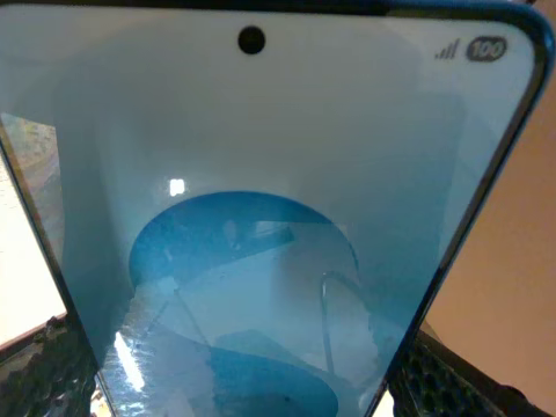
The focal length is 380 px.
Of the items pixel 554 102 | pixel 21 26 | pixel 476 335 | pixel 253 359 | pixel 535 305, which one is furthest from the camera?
pixel 476 335

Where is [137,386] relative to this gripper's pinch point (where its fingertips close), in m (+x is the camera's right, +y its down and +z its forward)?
(-0.028, 0.013, 0.001)

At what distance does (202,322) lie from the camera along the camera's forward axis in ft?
0.270

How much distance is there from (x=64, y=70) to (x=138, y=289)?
0.044m

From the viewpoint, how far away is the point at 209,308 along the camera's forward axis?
0.080 metres

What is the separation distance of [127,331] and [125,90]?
0.180 ft

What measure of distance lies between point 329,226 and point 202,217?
0.023 m

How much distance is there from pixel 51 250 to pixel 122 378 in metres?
0.042

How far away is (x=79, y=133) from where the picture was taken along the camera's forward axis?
0.058m

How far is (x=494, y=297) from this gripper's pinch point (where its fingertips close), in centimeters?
83.3

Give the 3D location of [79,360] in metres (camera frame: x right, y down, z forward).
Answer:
(-0.045, 0.035, 0.081)

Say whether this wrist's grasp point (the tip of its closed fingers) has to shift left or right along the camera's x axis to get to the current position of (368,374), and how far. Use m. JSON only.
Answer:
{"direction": "right", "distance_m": 0.030}

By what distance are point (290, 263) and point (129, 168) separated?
35 millimetres

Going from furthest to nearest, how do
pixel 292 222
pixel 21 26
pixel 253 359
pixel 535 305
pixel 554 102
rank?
1. pixel 535 305
2. pixel 554 102
3. pixel 253 359
4. pixel 292 222
5. pixel 21 26

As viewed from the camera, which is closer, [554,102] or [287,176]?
[287,176]

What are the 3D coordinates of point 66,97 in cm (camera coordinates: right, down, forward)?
(-3.2, -1.7, 5.5)

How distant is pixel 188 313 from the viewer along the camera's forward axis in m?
0.081

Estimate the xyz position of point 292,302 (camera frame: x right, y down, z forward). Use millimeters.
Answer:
(3, 20, 80)

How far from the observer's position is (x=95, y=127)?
0.191 feet

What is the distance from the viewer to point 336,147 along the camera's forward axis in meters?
0.062

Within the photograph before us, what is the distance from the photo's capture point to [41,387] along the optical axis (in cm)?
6.6

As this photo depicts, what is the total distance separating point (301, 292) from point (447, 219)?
0.102ft

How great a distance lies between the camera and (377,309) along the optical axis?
8.1 centimetres

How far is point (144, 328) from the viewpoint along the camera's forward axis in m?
0.083

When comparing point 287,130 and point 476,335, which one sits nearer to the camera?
point 287,130

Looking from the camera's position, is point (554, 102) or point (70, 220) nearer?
point (70, 220)

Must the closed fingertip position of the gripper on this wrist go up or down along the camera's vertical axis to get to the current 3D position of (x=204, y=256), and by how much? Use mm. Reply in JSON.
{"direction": "up", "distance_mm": 25}
